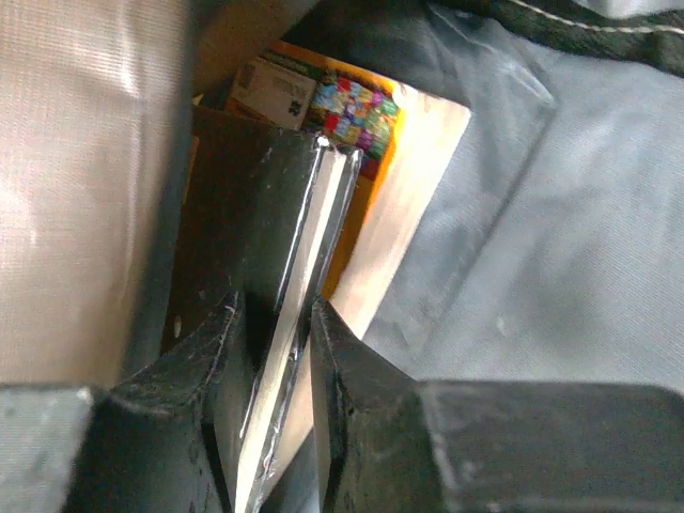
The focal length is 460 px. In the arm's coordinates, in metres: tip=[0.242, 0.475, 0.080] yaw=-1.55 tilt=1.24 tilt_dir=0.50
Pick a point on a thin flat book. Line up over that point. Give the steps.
Thin flat book: at (302, 214)
Spot straight below the gripper: (394, 310)
Error right in the picture ≈ 0.027 m (measured in the arm's xy plane; from this camera angle, the point appears left of the landing spot)
Error up in the picture ≈ 0.025 m
Picture right, in the arm's axes = (cos(yaw), sin(yaw)) = (cos(-1.55), sin(-1.55)) = (0.021, -1.000)
Picture up, in the arm's axes = (-sin(yaw), cos(yaw)) = (1.000, 0.021)
Move = error right * picture right + error up * picture up = 0.027 * (0.021, -1.000) + 0.025 * (1.000, 0.021) = (0.026, -0.026) m
Target = tip + move = (0.242, 0.475) + (0.026, -0.026) = (0.268, 0.449) m
Length of the move = sqrt(0.026^2 + (-0.026)^2) = 0.037 m
Lined up already (within 0.02 m)? 0.037 >= 0.02, so no
